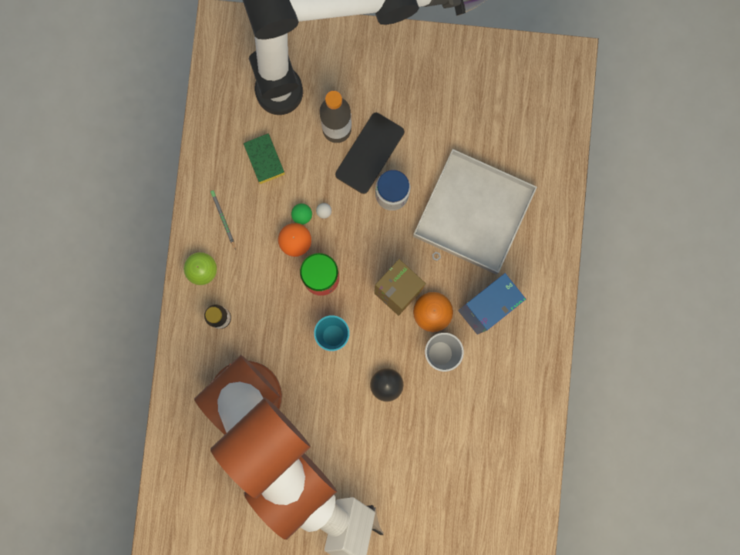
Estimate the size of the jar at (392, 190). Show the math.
Physical span ≈ 8.0 cm
Opposite edges: (392, 169), (392, 210)
Span in the image = 210 - 169 = 41 px
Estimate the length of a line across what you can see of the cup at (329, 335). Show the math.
Physical span ≈ 6.8 cm
Opposite edges: (319, 345), (344, 321)
Span in the image = sqrt((344 - 319)^2 + (345 - 321)^2) = 35 px
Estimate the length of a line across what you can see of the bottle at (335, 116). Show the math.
Physical span ≈ 5.7 cm
Opposite edges: (320, 118), (350, 115)
Span in the image = sqrt((350 - 320)^2 + (118 - 115)^2) = 30 px
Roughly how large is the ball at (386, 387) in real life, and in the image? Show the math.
Physical span ≈ 6.4 cm
Opposite edges: (386, 368), (386, 401)
Span in the image = 401 - 368 = 33 px
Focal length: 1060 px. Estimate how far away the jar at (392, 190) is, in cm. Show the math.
Depth = focal length * physical span / span in the image = 1060 * 8.0 / 41 = 206.8 cm
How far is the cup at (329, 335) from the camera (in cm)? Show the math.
Depth = focal length * physical span / span in the image = 1060 * 6.8 / 35 = 205.9 cm
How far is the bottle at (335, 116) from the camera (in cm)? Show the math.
Depth = focal length * physical span / span in the image = 1060 * 5.7 / 30 = 201.4 cm
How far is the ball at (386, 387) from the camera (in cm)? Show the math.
Depth = focal length * physical span / span in the image = 1060 * 6.4 / 33 = 205.6 cm
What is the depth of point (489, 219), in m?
2.15
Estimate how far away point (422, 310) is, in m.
2.07
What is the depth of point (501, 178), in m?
2.16
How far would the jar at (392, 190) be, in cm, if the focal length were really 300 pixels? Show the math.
Depth = focal length * physical span / span in the image = 300 * 8.0 / 41 = 58.5 cm
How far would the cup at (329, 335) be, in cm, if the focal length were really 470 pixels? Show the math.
Depth = focal length * physical span / span in the image = 470 * 6.8 / 35 = 91.3 cm
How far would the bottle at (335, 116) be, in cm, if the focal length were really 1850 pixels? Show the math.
Depth = focal length * physical span / span in the image = 1850 * 5.7 / 30 = 351.5 cm
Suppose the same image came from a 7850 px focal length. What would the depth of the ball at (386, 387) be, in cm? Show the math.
Depth = focal length * physical span / span in the image = 7850 * 6.4 / 33 = 1522.4 cm
